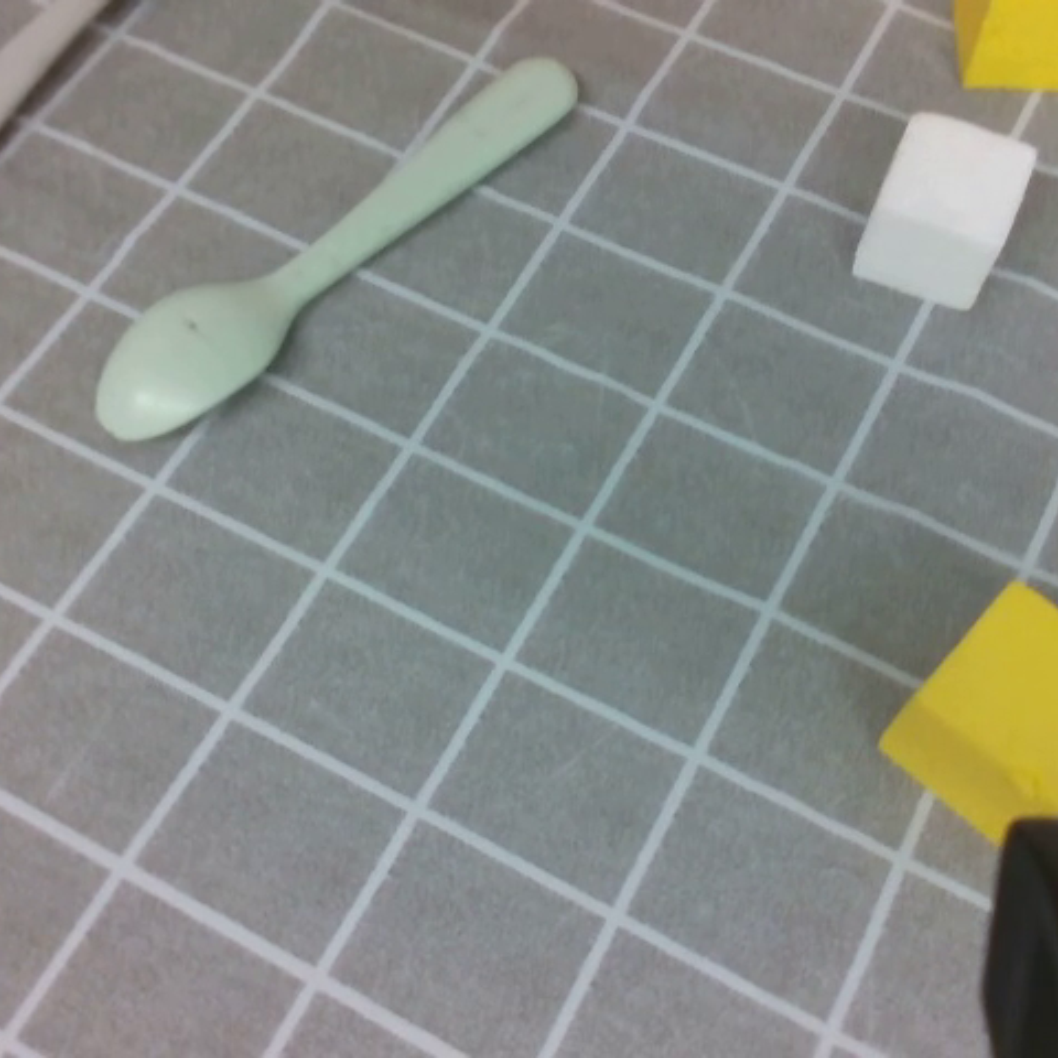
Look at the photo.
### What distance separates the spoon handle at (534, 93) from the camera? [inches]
14 in.

